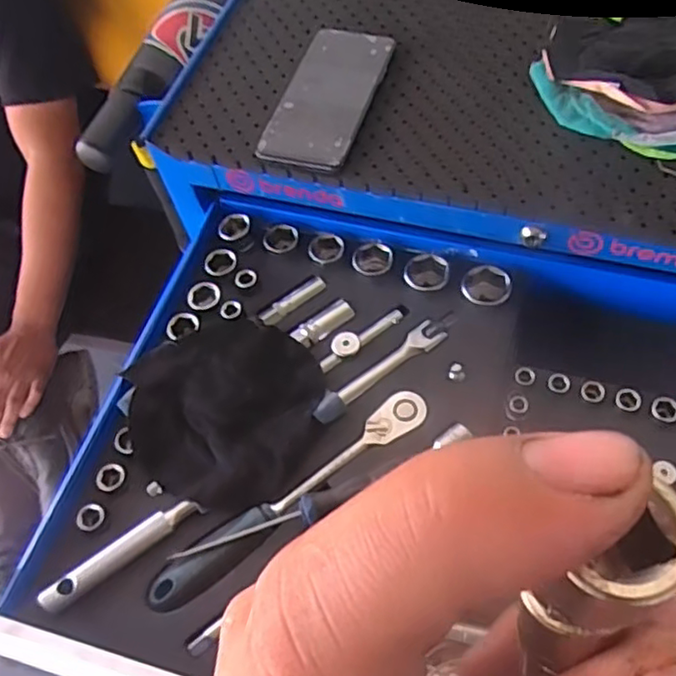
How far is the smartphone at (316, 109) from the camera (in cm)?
55.0
